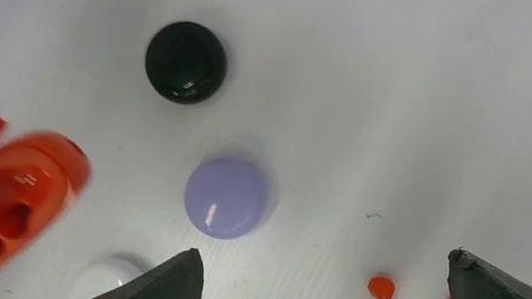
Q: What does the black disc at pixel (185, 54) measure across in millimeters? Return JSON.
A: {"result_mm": 48}
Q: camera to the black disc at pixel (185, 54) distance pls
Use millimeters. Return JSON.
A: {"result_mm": 258}
